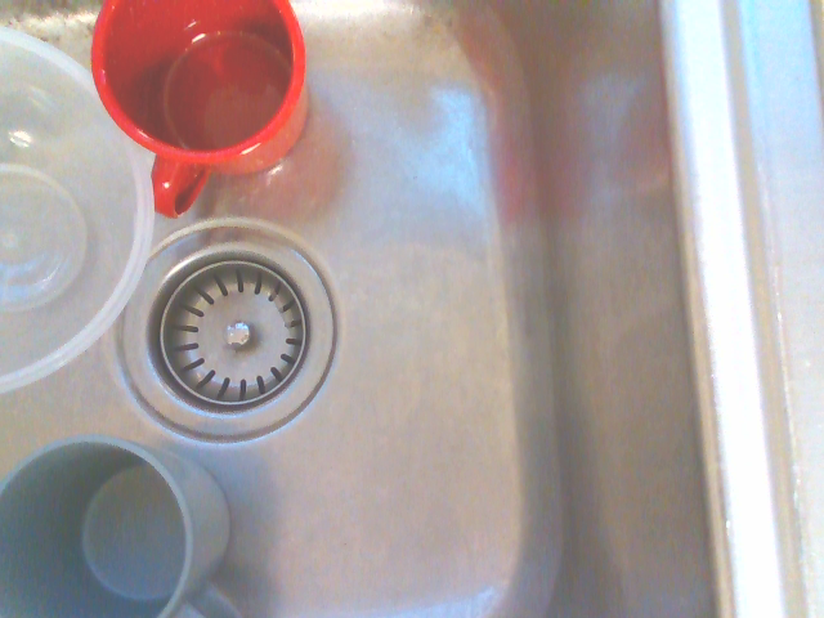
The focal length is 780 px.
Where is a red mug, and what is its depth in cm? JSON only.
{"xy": [201, 80], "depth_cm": 39.8}
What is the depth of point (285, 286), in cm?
40.1
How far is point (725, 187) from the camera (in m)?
0.21
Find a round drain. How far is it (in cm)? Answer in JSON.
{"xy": [233, 322], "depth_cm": 40.2}
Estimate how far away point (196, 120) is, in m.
0.40
